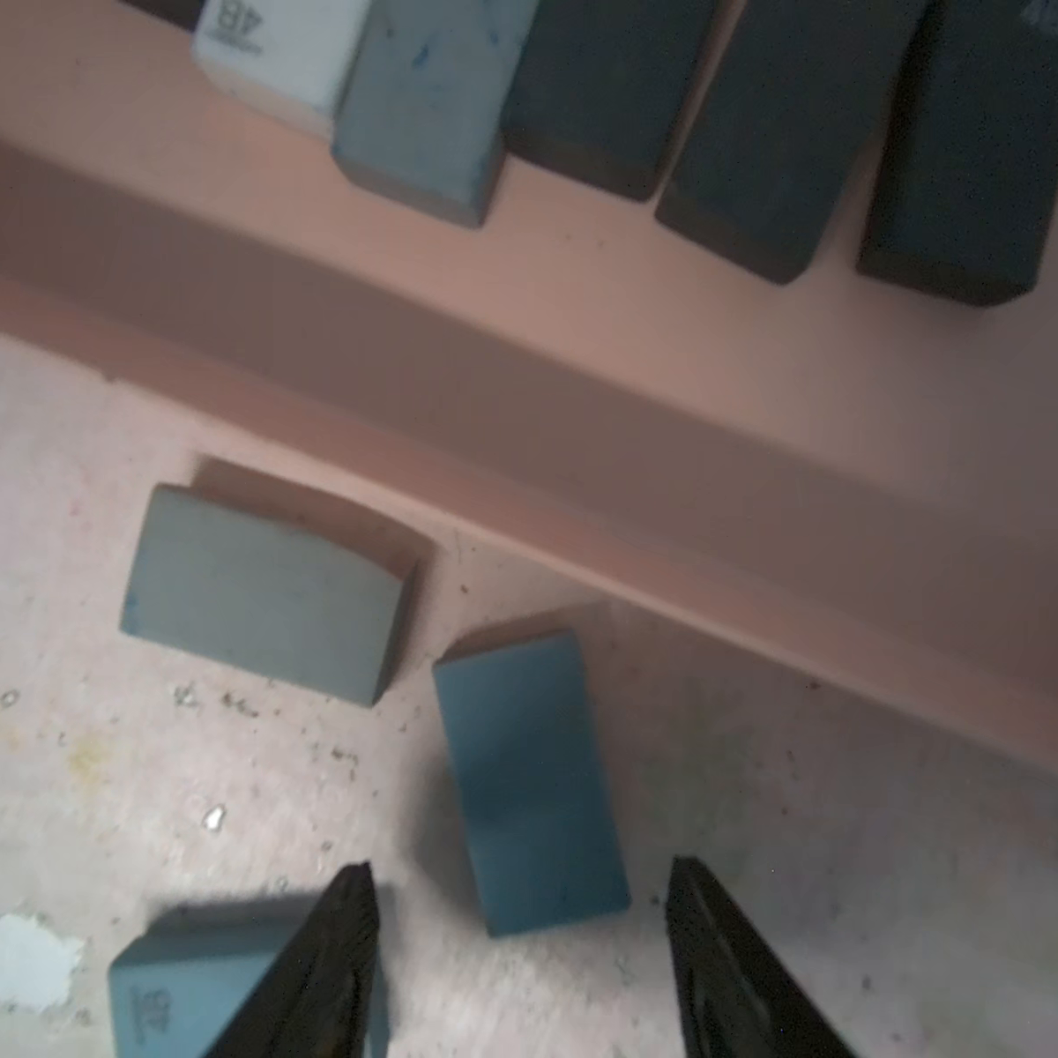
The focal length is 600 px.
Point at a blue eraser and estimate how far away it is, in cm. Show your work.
Position in the image: (513, 696)
Edge pixels: (459, 800), (603, 770)
Size in the image = √((603 - 459)² + (800 - 770)²) = 147 px
Real size ≈ 2.5 cm
Depth = focal length × real size / size in the image = 600 × 2.5 / 147 = 10.2 cm
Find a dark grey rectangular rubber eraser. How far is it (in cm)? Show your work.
Position in the image: (813, 56)
Edge pixels: (713, 81), (861, 146)
Size in the image = √((861 - 713)² + (146 - 81)²) = 162 px
Real size ≈ 2.5 cm
Depth = focal length × real size / size in the image = 600 × 2.5 / 162 = 9.3 cm
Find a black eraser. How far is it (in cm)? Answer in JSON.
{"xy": [1002, 56], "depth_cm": 9.0}
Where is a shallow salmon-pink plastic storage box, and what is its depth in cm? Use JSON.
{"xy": [1013, 516], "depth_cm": 10.4}
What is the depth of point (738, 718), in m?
0.107
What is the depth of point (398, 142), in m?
0.094
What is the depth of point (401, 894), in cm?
11.0
